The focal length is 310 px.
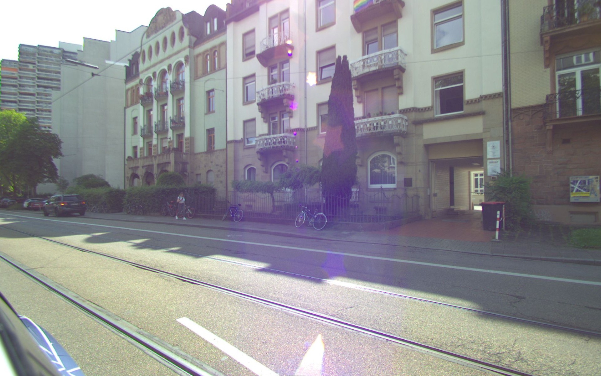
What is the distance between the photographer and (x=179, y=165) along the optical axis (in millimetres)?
28642

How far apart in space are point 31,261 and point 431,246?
10.3 metres

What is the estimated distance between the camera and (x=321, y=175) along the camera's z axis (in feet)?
48.5

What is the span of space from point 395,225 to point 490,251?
4.82 m

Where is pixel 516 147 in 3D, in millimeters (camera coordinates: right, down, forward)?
(9911, -1733, 14025)

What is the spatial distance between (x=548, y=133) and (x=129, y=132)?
40.1 metres

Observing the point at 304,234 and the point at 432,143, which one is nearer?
the point at 304,234

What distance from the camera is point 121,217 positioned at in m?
22.9

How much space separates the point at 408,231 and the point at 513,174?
6102 mm

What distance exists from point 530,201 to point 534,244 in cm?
591

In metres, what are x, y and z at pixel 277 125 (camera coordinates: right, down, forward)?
(-1.31, -4.33, 22.63)

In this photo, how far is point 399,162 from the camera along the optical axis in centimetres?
1694

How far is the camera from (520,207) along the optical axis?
37.2 ft

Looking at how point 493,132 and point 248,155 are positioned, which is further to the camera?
point 248,155

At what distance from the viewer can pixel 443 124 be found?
619 inches

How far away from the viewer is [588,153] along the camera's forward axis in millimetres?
12592

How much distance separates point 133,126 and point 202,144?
1504 cm

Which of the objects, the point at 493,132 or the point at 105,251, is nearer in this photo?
the point at 105,251

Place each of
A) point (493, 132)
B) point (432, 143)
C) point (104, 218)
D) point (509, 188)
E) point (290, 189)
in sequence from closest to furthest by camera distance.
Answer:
point (509, 188) < point (493, 132) < point (432, 143) < point (290, 189) < point (104, 218)

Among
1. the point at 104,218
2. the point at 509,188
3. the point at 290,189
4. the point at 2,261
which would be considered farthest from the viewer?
the point at 104,218

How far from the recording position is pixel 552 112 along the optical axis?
13277mm

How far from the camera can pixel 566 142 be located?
13.0 meters

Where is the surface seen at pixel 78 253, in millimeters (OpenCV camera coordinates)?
(-5752, 1702, 8279)
